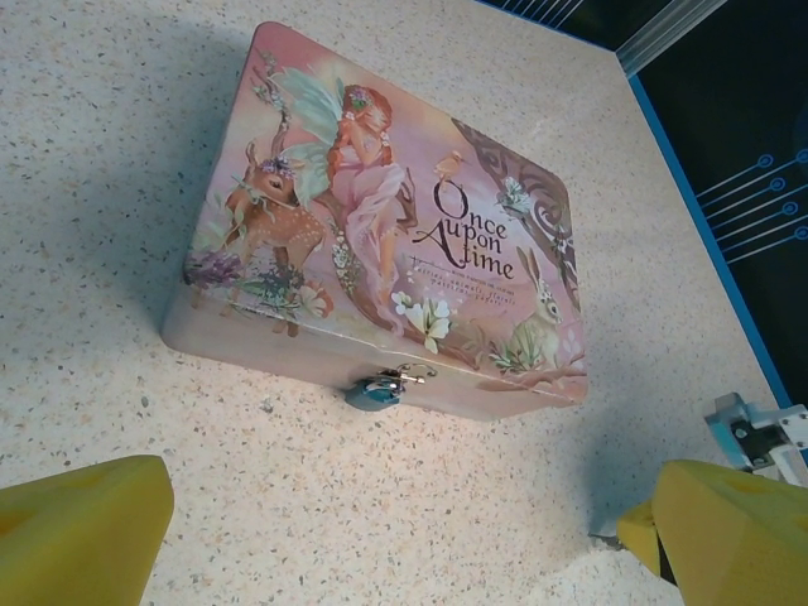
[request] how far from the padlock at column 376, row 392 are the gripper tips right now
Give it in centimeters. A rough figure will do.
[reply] The gap is 18 cm.
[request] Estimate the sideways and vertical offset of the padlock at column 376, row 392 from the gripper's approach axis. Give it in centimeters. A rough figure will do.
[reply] Move the gripper 2 cm left and 10 cm down.
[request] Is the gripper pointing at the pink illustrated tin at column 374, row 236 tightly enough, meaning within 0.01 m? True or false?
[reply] False
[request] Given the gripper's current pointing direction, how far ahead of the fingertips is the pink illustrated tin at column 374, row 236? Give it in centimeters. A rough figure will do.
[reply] Something like 18 cm.
